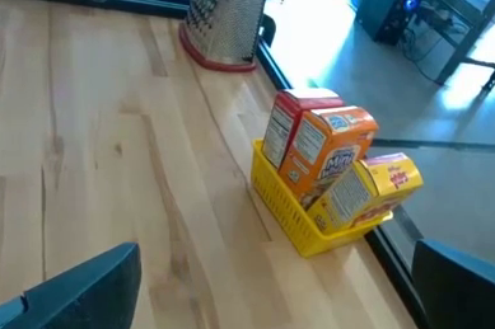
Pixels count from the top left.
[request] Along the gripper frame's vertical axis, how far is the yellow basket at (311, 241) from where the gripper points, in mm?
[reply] down 148 millimeters
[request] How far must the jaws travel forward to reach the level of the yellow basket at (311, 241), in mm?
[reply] ~296 millimeters
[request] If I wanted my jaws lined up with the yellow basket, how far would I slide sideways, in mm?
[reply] right 56 millimeters
